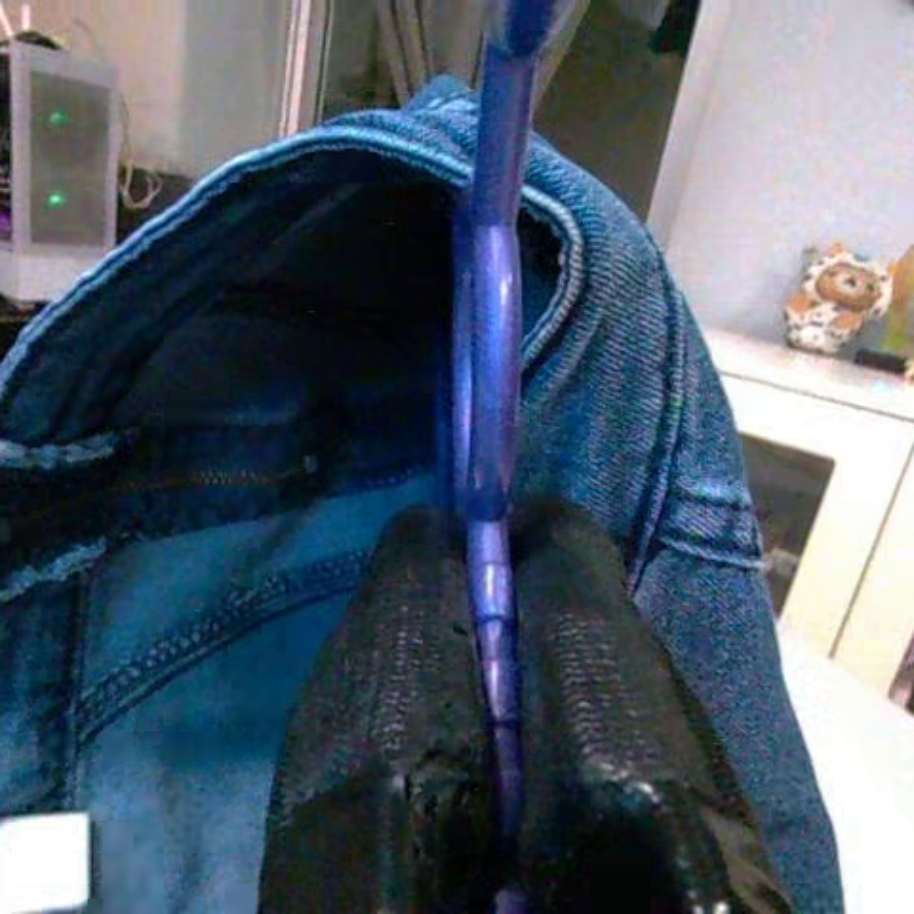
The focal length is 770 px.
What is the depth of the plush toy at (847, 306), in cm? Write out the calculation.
Real size ≈ 10.4 cm
Edges: (803, 284), (872, 319)
Size in the image = √((872 - 803)² + (319 - 284)²) = 77 px
Distance from the camera = focal length · real size / size in the image = 770 · 10.4 / 77 = 104.0 cm
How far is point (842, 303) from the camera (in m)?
1.077
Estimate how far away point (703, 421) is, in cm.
10.9
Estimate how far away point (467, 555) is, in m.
0.080
